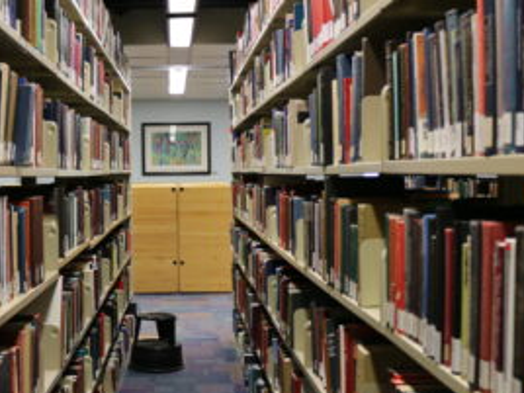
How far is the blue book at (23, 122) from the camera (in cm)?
241.0
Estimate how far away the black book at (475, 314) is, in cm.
129.0
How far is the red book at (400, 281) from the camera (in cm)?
175.8
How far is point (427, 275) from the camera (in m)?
1.554
